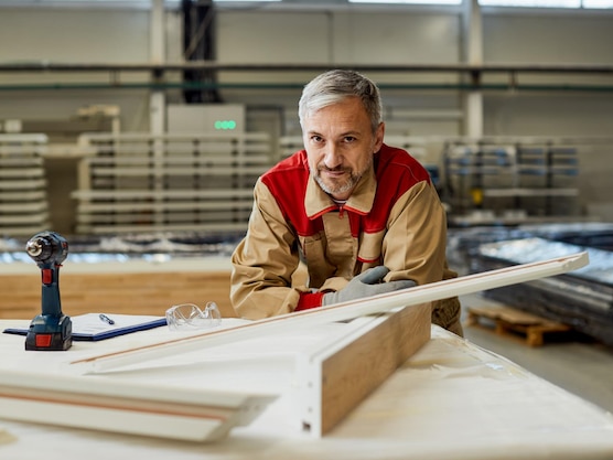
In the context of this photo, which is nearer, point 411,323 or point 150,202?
point 411,323

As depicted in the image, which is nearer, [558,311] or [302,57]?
[558,311]

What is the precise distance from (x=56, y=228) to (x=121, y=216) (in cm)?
214

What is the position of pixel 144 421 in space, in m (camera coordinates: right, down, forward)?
(-0.29, 0.35, 1.35)

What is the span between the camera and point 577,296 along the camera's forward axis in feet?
20.3

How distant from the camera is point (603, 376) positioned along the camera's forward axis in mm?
5420

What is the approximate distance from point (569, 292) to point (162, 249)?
4.41m

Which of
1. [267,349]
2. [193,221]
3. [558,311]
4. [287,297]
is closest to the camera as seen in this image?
[267,349]

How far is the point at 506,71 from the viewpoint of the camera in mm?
13492

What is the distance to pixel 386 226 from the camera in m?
2.75

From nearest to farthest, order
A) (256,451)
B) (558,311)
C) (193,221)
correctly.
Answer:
(256,451) < (558,311) < (193,221)

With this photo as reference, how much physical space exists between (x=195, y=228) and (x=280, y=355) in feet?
34.7

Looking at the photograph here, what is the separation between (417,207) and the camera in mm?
2688

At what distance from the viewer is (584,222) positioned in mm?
13150

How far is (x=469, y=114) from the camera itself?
13.8 meters

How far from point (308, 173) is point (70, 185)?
11.7 metres

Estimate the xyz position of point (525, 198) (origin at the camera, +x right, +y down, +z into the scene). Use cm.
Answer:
(420, -61, 1428)

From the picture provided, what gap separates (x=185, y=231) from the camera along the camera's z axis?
12.1 metres

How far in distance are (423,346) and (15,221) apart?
1074cm

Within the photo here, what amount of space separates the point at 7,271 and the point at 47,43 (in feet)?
31.0

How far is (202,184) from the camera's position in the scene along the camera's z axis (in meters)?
12.5

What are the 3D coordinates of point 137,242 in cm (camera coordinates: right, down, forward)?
(-214, 15, 945)

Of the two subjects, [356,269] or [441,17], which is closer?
[356,269]
